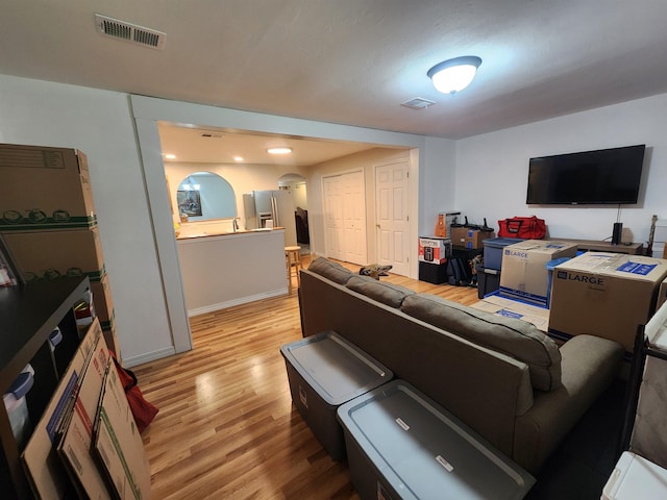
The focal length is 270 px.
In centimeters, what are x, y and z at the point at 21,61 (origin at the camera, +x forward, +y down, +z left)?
(169, -117, 195)

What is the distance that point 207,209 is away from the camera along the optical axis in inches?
242

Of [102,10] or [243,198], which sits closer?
[102,10]

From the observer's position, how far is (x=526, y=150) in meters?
3.92

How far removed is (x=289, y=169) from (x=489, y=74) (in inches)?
197

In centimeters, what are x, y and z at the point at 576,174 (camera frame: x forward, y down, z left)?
(345, -96, -310)

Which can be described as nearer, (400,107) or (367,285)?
(367,285)

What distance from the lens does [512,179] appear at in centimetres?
415

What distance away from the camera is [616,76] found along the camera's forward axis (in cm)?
230

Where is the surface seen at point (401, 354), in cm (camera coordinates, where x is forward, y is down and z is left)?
(143, 55, -36)

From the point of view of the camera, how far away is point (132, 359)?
247 centimetres

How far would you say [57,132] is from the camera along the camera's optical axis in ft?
6.62

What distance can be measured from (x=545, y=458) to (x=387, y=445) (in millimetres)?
577

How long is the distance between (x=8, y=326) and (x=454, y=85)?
2.54 metres

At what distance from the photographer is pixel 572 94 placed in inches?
106

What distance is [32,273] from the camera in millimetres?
1668

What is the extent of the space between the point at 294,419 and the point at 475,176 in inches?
179

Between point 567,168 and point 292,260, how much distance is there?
4.16 m

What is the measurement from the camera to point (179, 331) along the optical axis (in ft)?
8.69

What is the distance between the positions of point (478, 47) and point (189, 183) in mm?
5833

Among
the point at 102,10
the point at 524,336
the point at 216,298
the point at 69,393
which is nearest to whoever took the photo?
the point at 69,393

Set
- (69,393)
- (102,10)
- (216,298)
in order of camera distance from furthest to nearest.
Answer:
1. (216,298)
2. (102,10)
3. (69,393)
